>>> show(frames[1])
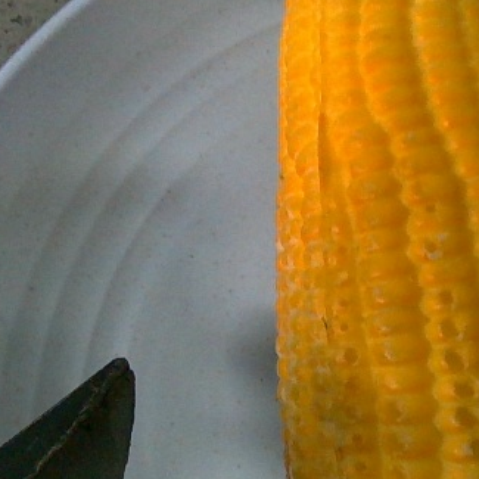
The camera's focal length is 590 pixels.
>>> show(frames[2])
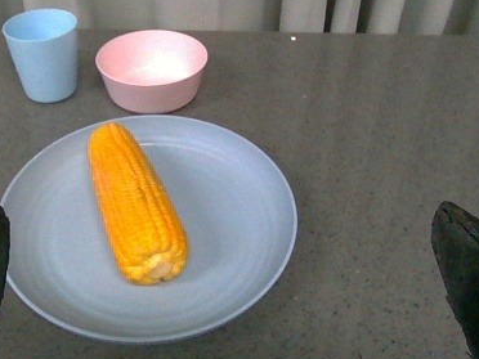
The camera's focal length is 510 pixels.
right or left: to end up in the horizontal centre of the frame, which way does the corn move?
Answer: Right
